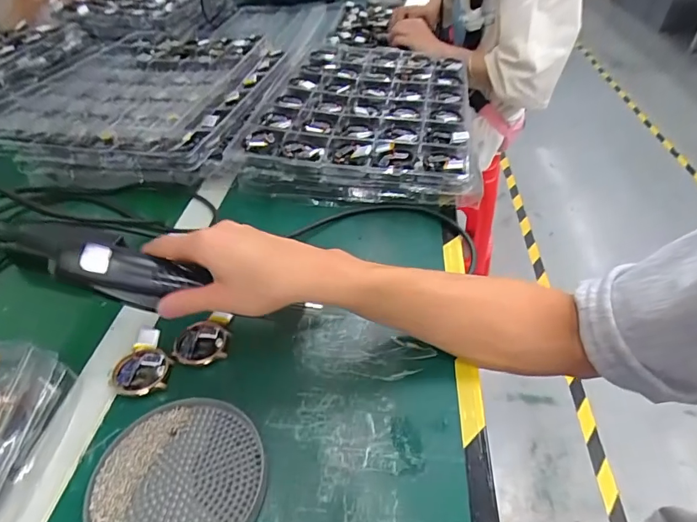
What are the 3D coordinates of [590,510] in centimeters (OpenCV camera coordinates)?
(55.1, 56.8, 95.8)

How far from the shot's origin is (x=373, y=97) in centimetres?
67.2

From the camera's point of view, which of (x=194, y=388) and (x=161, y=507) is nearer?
(x=161, y=507)

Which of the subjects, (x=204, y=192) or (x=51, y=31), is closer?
(x=204, y=192)

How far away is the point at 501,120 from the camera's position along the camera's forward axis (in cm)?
103.6

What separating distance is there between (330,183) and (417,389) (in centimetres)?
27.8

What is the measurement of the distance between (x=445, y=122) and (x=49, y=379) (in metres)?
0.54

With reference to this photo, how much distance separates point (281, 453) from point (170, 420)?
8.9 centimetres

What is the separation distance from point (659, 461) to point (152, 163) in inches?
48.03

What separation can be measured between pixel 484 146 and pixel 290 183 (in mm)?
723

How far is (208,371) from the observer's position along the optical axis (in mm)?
370

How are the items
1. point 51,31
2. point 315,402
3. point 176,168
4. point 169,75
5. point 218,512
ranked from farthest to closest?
point 51,31, point 169,75, point 176,168, point 315,402, point 218,512

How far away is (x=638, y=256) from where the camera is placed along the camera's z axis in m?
1.91

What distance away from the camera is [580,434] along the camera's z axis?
103.7 cm

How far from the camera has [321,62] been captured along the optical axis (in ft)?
2.56

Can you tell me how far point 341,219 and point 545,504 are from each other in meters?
0.88

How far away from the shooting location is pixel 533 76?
0.83 meters

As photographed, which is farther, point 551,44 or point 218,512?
point 551,44

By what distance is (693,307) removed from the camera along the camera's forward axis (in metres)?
0.28

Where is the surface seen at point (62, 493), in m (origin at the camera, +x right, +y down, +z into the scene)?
(-0.201, 0.163, 0.299)

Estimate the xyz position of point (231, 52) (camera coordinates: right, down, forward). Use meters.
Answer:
(-0.218, -0.391, 0.802)

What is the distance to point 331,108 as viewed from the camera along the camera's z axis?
2.101 ft

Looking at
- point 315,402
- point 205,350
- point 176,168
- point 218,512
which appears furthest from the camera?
point 176,168
